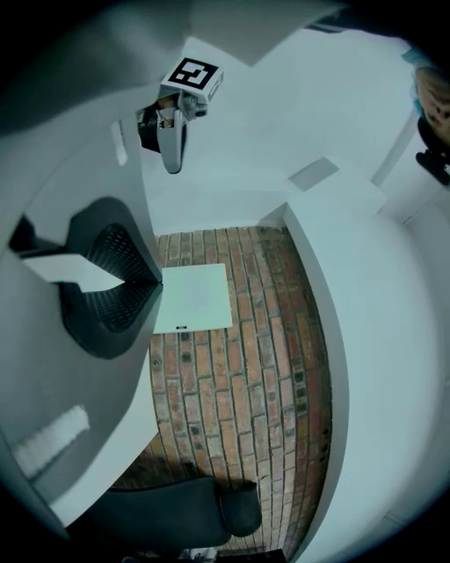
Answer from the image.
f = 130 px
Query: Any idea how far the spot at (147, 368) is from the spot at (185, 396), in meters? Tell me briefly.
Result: approx 0.172 m
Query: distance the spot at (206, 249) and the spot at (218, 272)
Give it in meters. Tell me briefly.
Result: 0.177 m
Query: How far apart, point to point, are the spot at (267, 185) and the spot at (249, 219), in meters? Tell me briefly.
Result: Somewhere around 0.189 m.
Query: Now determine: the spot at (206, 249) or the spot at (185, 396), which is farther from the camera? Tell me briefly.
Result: The spot at (206, 249) is further away.
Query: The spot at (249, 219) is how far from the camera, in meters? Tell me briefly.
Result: 0.640 m, roughly.
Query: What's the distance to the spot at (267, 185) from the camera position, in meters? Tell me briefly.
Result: It's 0.517 m away.
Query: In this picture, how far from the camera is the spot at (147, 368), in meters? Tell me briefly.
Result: Close to 0.392 m.
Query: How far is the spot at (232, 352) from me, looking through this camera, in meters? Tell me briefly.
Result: Roughly 0.444 m.
